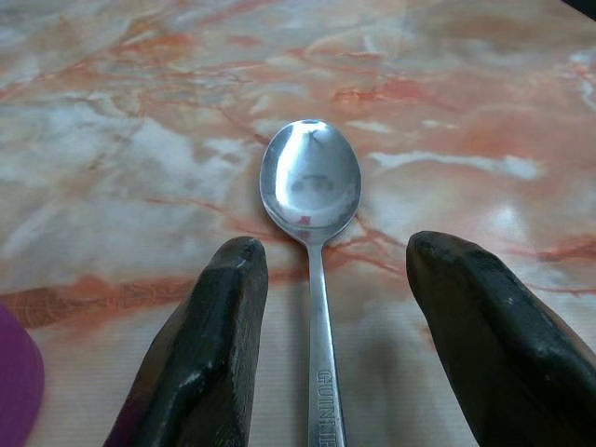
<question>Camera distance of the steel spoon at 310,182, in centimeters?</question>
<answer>It's roughly 14.6 centimeters from the lens.</answer>
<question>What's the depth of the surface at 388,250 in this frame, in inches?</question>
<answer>I'd estimate 5.1 inches.</answer>
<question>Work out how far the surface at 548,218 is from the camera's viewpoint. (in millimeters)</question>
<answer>I'd say 134 millimeters.</answer>
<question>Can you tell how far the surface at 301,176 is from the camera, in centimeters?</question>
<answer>Somewhere near 14.8 centimeters.</answer>
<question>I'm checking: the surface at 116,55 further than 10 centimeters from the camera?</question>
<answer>Yes.</answer>
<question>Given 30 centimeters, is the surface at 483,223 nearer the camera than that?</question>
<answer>Yes.</answer>
